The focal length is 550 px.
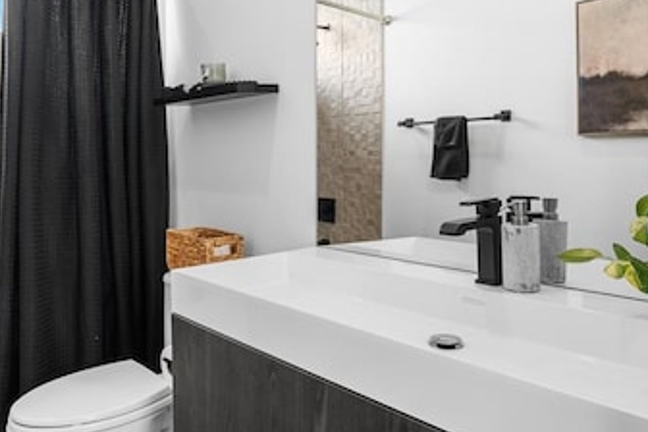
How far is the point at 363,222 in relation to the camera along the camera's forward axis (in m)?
1.57

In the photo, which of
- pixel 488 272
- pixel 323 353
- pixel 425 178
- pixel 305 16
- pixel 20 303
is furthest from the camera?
pixel 20 303

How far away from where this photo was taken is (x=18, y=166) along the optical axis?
6.46 feet

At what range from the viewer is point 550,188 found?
46.5 inches

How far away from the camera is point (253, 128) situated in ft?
6.40

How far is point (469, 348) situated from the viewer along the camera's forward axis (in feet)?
2.92

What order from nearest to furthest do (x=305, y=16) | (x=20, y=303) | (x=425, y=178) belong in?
(x=425, y=178), (x=305, y=16), (x=20, y=303)

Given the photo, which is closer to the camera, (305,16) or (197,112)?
(305,16)

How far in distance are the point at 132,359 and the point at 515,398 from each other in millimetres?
1820

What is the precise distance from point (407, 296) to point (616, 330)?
1.35 ft

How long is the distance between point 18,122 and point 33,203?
309 mm

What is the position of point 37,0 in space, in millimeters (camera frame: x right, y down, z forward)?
(-1093, -819, 1962)

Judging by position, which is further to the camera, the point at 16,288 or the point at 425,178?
the point at 16,288

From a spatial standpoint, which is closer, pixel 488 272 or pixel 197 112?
pixel 488 272

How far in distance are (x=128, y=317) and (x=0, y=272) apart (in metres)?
0.52

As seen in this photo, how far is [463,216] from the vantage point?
4.43ft

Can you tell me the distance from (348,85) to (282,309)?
2.51ft

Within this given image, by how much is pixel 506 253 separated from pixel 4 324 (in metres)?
1.80

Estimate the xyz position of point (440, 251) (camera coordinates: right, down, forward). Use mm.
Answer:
(283, 83, 1397)

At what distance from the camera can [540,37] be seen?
116 cm

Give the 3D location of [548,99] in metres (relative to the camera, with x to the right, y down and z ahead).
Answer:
(0.46, -0.25, 1.16)

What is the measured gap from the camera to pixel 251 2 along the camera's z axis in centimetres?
190

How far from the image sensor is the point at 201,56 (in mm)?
2192
